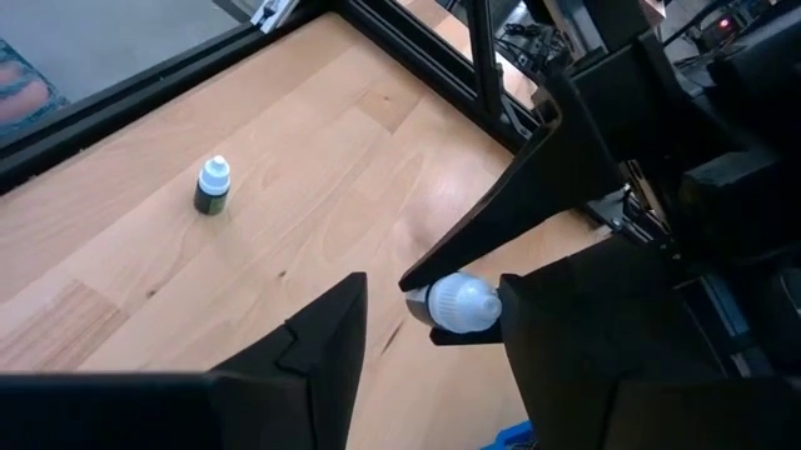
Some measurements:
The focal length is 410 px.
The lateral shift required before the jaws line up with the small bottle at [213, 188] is 11.9 cm left.
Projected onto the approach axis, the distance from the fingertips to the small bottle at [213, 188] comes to 13.1 cm.
